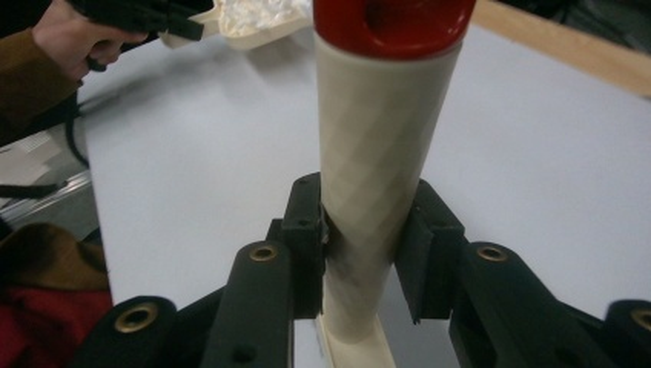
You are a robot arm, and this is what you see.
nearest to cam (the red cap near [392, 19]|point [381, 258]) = the red cap near [392, 19]
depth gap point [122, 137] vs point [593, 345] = 14.1 in
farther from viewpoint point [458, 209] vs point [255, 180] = point [255, 180]
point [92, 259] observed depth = 15.2 in
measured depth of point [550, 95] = 13.3 in
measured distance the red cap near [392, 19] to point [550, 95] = 14.4 in
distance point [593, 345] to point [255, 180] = 11.8 in
